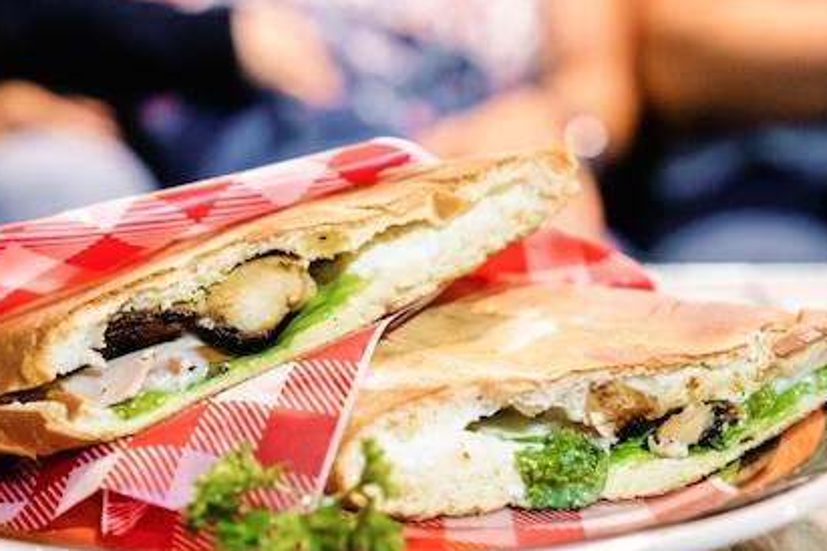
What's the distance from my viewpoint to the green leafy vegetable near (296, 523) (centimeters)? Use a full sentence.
The distance from the camera to the green leafy vegetable near (296, 523) is 38.9 centimeters.
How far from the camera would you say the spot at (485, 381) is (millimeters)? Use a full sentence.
From the viewpoint of this photo, the spot at (485, 381) is 443 millimeters away.
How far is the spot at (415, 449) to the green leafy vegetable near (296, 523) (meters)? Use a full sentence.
distance from the spot at (415, 449) to the green leafy vegetable near (296, 523) is roughly 0.056 meters
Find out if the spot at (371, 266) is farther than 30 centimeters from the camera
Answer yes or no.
yes
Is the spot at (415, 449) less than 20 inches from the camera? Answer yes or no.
yes
